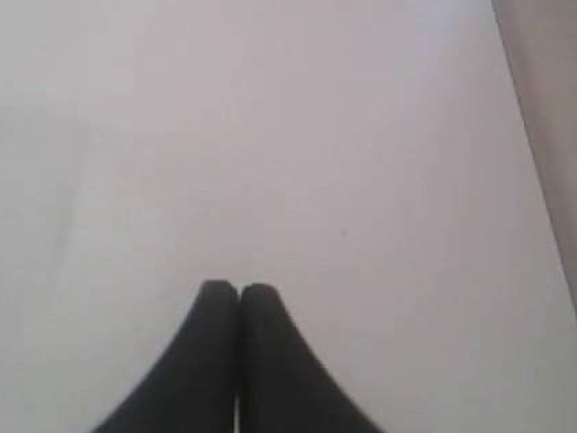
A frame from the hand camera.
The estimated depth of the white tabletop at (323, 132) from the camera is 56 centimeters.
In camera coordinates, the surface at (164, 269) has a depth of 47 centimeters.
The real-world distance between the surface at (342, 402) and the surface at (164, 269) is approximately 40 centimeters.
Of the surface at (342, 402) and the surface at (258, 59), the camera is closer to the surface at (342, 402).
The surface at (539, 31) is at a depth of 69 centimeters.
In this image, the depth of the surface at (273, 52) is roughly 61 centimeters.
The z-distance from the camera to the surface at (253, 4) is 64 centimeters.
The range from the camera to the surface at (177, 45) is 59 centimeters.
